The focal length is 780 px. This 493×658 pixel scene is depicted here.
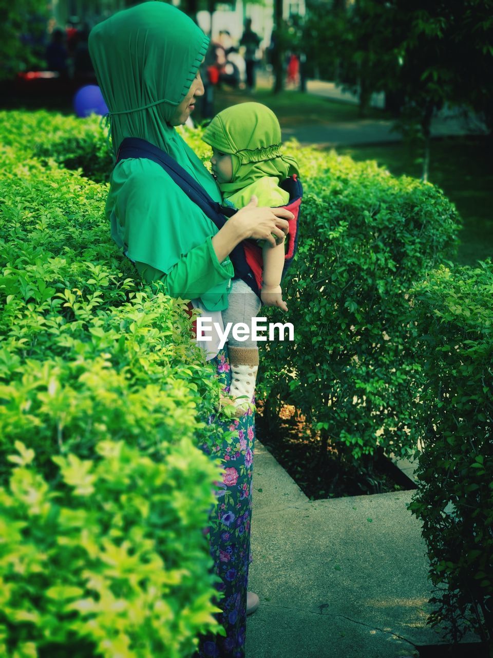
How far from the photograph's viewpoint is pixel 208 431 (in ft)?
7.35

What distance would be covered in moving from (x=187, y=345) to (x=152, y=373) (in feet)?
1.58

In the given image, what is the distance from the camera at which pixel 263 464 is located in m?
4.56

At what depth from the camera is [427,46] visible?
26.2 feet

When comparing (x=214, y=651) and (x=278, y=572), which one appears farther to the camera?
(x=278, y=572)

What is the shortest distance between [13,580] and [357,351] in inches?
127

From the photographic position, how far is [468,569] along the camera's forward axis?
9.50 ft

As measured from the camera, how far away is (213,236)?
2.41m

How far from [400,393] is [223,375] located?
2.12 metres

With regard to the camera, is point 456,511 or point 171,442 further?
point 456,511

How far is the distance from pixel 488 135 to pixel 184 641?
1319 cm

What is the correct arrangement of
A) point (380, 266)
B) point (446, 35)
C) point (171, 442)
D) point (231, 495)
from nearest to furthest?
point (171, 442), point (231, 495), point (380, 266), point (446, 35)

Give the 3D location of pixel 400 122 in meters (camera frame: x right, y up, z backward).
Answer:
(1.87, 2.51, -9.41)

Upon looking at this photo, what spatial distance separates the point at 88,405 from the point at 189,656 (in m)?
0.77

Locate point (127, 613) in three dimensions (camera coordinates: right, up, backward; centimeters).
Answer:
(-20, -48, -132)

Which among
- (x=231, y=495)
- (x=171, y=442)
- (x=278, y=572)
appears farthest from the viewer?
(x=278, y=572)

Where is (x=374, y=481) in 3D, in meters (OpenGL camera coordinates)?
(0.76, -0.90, -4.59)

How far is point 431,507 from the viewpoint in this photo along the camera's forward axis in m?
3.09

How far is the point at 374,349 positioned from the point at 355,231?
0.69 meters

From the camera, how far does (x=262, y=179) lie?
2633 mm

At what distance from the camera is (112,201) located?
8.43 feet

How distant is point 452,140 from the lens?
52.0ft
